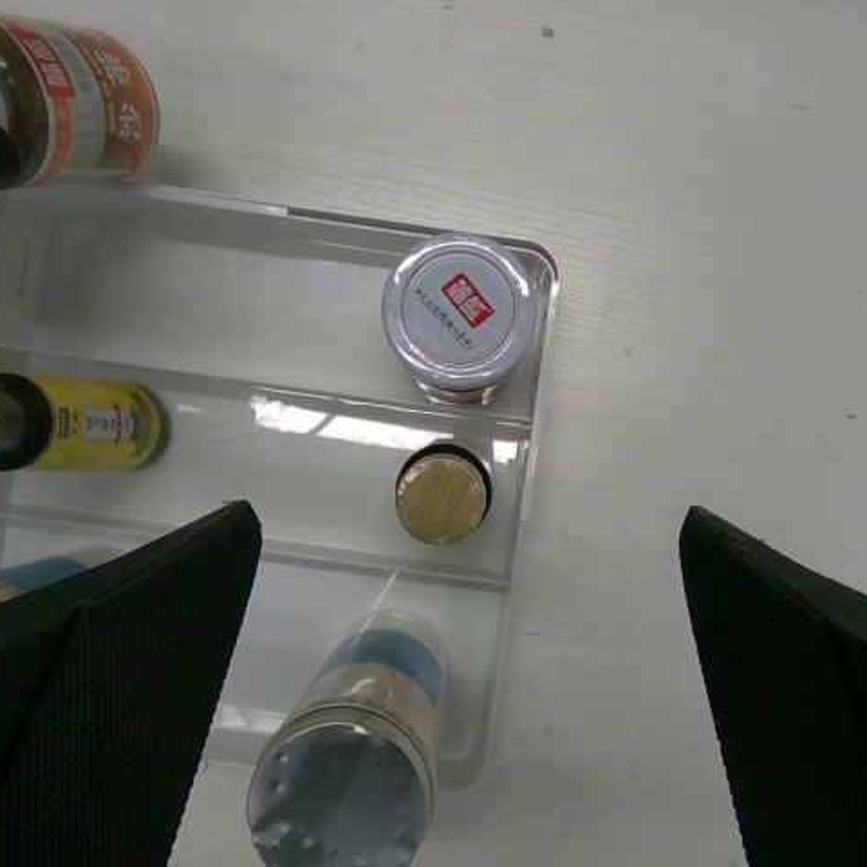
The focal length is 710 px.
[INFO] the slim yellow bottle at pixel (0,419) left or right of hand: left
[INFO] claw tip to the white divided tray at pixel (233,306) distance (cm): 27.1
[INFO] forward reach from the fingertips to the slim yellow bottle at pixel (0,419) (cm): 7.8
